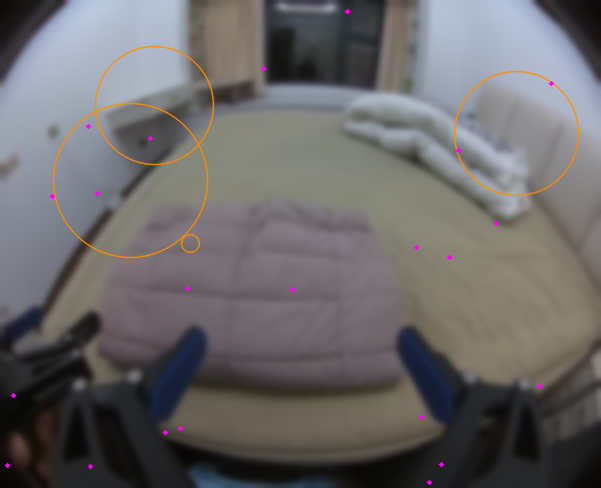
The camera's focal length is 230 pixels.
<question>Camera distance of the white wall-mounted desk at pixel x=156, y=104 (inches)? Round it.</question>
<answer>The white wall-mounted desk at pixel x=156, y=104 has a depth from the camera of 50 in.</answer>
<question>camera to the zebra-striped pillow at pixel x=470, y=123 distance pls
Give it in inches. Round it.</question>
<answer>The distance from the camera to the zebra-striped pillow at pixel x=470, y=123 is 26 in.</answer>
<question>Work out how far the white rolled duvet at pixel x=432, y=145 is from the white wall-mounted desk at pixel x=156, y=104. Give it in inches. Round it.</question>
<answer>Straight-line distance, the white rolled duvet at pixel x=432, y=145 to the white wall-mounted desk at pixel x=156, y=104: 71 in.</answer>
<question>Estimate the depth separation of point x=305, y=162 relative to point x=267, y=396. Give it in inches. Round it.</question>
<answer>The front-to-back separation from point x=267, y=396 back to point x=305, y=162 is 19 in.</answer>
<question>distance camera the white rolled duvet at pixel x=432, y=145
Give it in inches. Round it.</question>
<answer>The distance from the camera to the white rolled duvet at pixel x=432, y=145 is 28 in.</answer>
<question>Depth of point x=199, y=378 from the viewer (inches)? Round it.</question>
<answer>Relative to the camera, point x=199, y=378 sits at a depth of 10 in.</answer>
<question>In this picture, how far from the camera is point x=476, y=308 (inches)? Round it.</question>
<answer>Point x=476, y=308 is at a depth of 15 in.</answer>
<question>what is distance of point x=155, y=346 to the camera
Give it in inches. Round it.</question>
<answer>In camera coordinates, point x=155, y=346 has a depth of 10 in.</answer>
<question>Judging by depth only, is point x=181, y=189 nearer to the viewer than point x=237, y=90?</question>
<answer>Yes</answer>
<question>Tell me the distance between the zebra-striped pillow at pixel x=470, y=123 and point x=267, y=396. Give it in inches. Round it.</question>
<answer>The Euclidean distance from the zebra-striped pillow at pixel x=470, y=123 to point x=267, y=396 measures 43 in.</answer>
